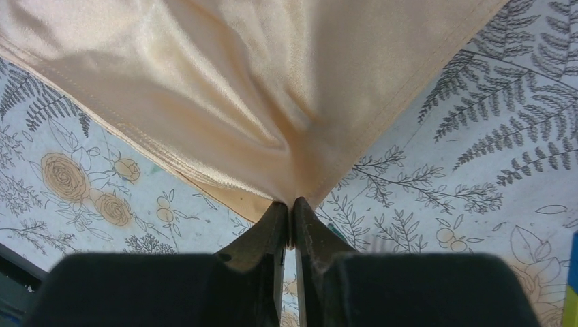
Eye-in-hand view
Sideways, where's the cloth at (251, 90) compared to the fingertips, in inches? Maybe 0.7 inches left.
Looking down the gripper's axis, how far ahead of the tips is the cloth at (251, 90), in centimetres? That'd be 4.0 centimetres.
